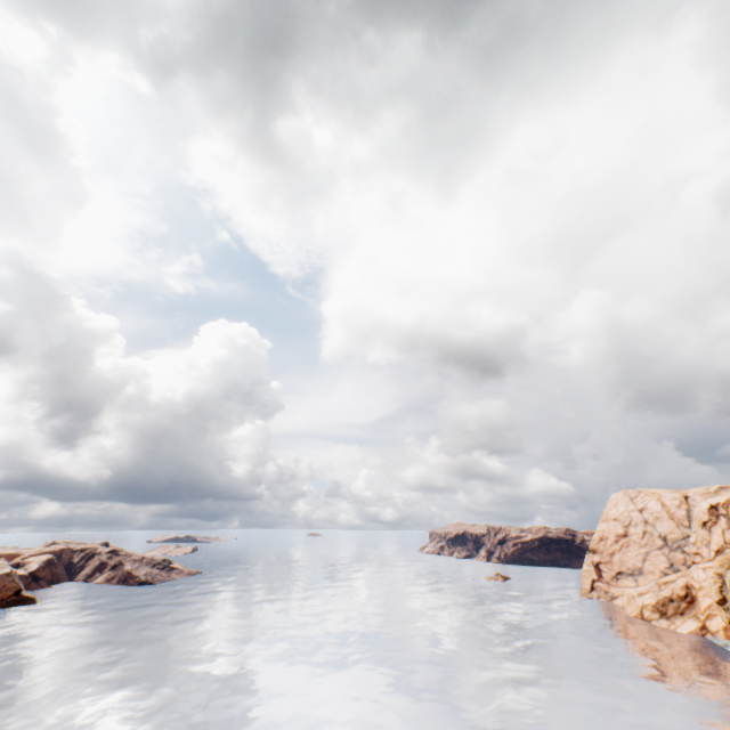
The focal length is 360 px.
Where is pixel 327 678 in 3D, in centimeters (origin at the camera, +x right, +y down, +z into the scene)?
(-493, 4160, 4850)

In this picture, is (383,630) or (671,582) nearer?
(383,630)

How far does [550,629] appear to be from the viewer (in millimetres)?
69750

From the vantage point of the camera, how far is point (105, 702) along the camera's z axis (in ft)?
138

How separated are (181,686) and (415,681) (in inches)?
1175

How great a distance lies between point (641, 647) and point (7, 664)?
320 ft

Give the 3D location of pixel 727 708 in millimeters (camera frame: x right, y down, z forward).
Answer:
(41145, 39071, 41469)

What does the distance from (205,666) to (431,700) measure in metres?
32.1

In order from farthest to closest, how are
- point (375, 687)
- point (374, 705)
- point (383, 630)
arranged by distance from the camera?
point (383, 630), point (375, 687), point (374, 705)

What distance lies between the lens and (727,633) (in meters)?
64.0

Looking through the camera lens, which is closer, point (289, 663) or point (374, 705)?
point (374, 705)

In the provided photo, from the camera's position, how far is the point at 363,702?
42.4m

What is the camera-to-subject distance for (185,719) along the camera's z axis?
127ft

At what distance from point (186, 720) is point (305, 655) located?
21451 millimetres

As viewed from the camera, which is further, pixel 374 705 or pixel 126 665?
pixel 126 665

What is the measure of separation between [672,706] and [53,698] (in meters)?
71.9

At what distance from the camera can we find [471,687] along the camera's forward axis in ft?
152

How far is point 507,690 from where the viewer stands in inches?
1788

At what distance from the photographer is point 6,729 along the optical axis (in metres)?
36.8

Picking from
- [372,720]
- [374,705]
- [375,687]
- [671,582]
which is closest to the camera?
[372,720]

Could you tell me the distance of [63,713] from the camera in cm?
3975

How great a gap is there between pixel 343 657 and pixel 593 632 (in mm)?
47771

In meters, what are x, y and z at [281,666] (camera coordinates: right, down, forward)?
(-11.97, 43.06, 52.09)
